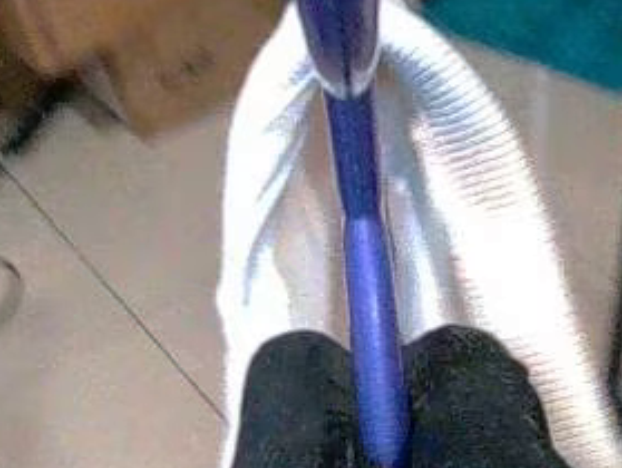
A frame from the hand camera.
farther target (point (518, 177), point (282, 388)) ... Point (518, 177)
camera range gap the white shirt seen at (469, 206) over point (529, 462) ... 5.2 centimetres
distance from camera to point (337, 373) ... 8.9 centimetres
point (308, 275) depth value ... 12.9 centimetres
depth to point (362, 241) ... 9.7 centimetres
point (333, 59) z distance from camera ... 9.2 centimetres
